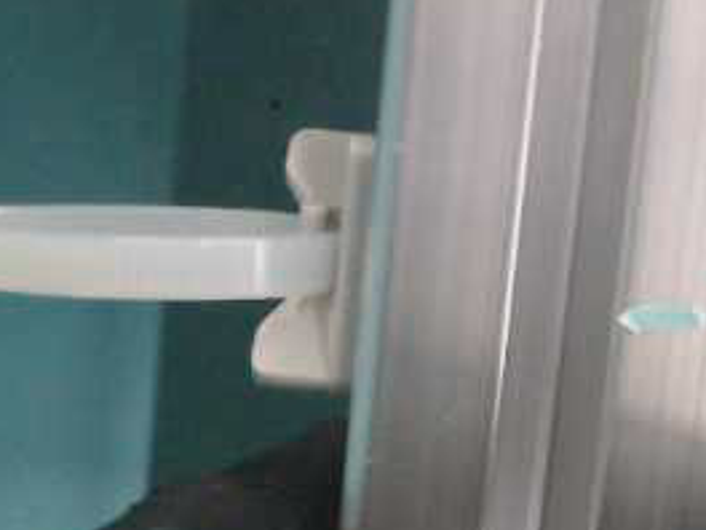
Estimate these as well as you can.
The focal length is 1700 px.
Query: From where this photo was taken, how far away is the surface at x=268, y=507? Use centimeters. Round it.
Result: around 12 centimeters
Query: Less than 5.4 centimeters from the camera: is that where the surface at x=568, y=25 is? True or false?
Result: false
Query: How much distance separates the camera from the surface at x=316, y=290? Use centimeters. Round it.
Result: around 13 centimeters
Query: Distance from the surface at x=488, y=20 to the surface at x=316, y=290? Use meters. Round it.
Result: around 0.03 meters
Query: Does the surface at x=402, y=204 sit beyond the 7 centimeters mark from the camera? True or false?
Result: true
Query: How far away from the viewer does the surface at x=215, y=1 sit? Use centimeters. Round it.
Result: around 16 centimeters
